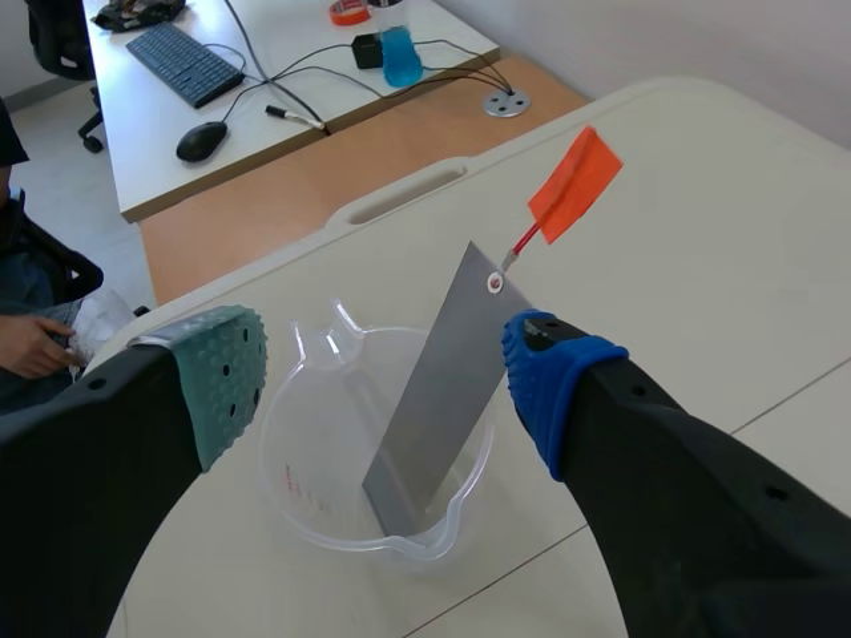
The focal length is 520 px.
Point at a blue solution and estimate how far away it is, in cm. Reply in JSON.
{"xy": [403, 67], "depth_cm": 89.2}
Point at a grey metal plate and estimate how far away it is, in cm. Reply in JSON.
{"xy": [406, 488], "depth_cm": 23.9}
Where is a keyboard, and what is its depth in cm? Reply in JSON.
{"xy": [193, 72], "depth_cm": 102.6}
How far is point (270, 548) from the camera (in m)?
0.271
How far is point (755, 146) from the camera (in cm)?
38.4
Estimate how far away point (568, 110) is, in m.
0.803
